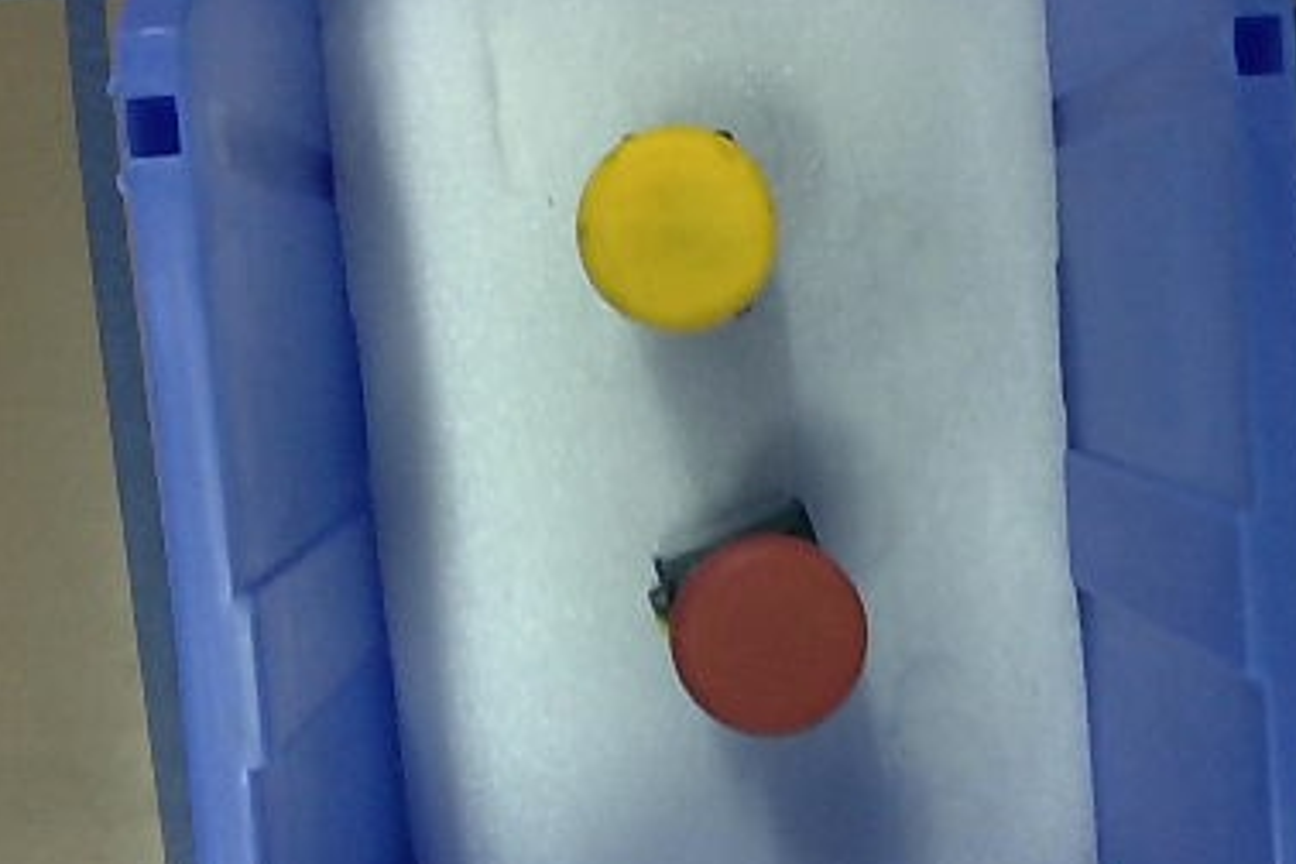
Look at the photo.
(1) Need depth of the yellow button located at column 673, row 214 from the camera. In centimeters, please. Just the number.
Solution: 30.2
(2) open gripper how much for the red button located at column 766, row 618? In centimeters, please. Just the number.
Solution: 3.8
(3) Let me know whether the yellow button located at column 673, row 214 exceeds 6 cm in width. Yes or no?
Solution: no
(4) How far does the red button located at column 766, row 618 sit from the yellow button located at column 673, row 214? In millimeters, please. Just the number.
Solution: 80
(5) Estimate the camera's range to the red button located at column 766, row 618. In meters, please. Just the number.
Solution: 0.308
